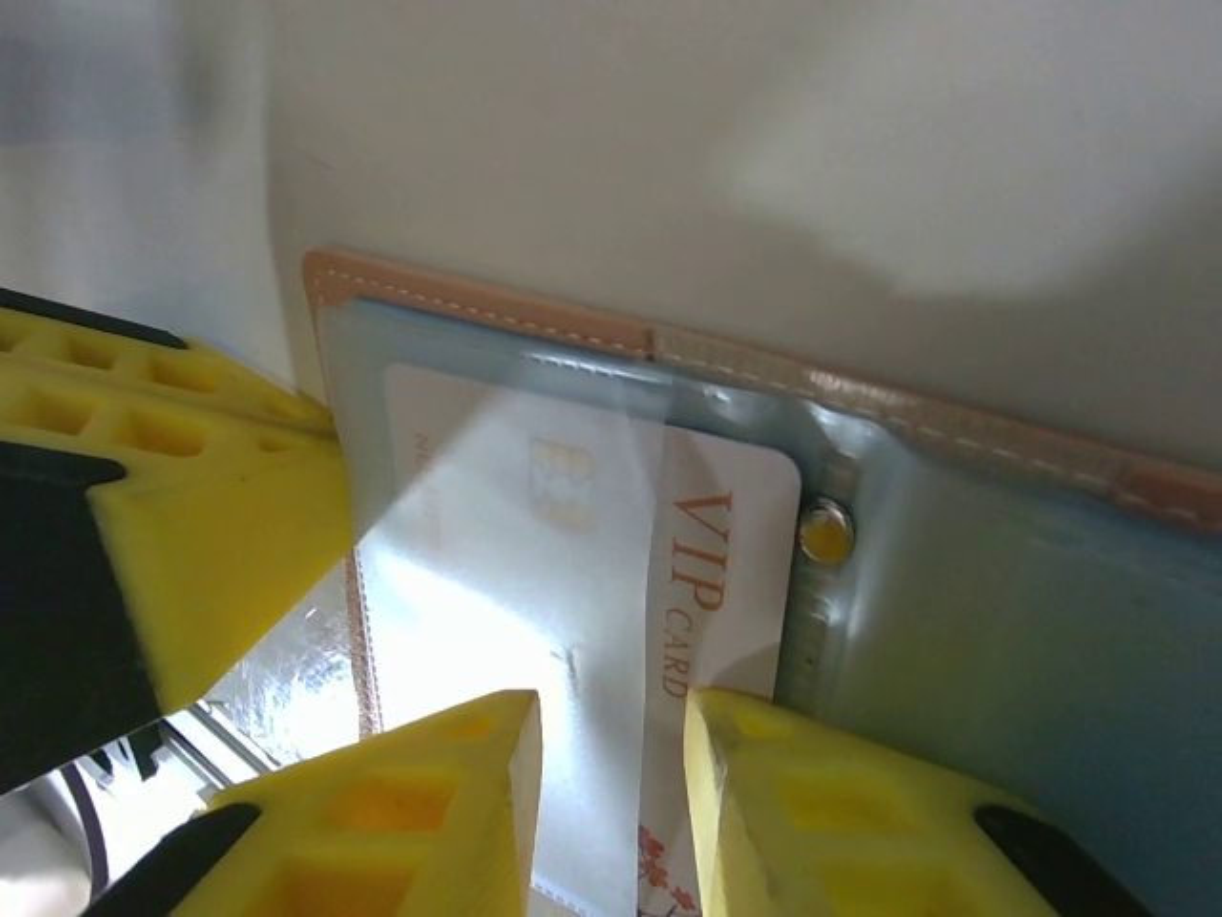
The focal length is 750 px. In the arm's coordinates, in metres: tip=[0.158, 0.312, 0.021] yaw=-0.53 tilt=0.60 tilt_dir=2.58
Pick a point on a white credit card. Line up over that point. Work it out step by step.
White credit card: at (510, 562)
Spot straight below the gripper: (647, 694)
Error right in the image ≈ -0.022 m
Error up in the image ≈ 0.012 m
Image right, in the arm's axes = (cos(yaw), sin(yaw)) = (cos(-0.53), sin(-0.53)) = (0.863, -0.506)
Image up, in the arm's axes = (-sin(yaw), cos(yaw)) = (0.506, 0.863)
Move = error right * image right + error up * image up = -0.022 * (0.863, -0.506) + 0.012 * (0.506, 0.863) = (-0.013, 0.021) m
Target = tip + move = (0.158, 0.312) + (-0.013, 0.021) = (0.145, 0.333) m
Distance to move = sqrt((-0.013)^2 + 0.021^2) = 0.025 m
Lined up to begin with (within 0.02 m)? 0.025 >= 0.02, so no
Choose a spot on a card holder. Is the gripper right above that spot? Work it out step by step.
Card holder: at (1016, 629)
Spot straight below the gripper: (647, 694)
Error right in the image ≈ 0.039 m
Error up in the image ≈ 0.029 m
Image right, in the arm's axes = (cos(yaw), sin(yaw)) = (cos(-0.53), sin(-0.53)) = (0.863, -0.506)
Image up, in the arm's axes = (-sin(yaw), cos(yaw)) = (0.506, 0.863)
Move = error right * image right + error up * image up = 0.039 * (0.863, -0.506) + 0.029 * (0.506, 0.863) = (0.048, 0.005) m
Target = tip + move = (0.158, 0.312) + (0.048, 0.005) = (0.206, 0.317) m
Distance to move = sqrt(0.048^2 + 0.005^2) = 0.048 m
Lined up (within 0.02 m)? 0.048 >= 0.02, so no
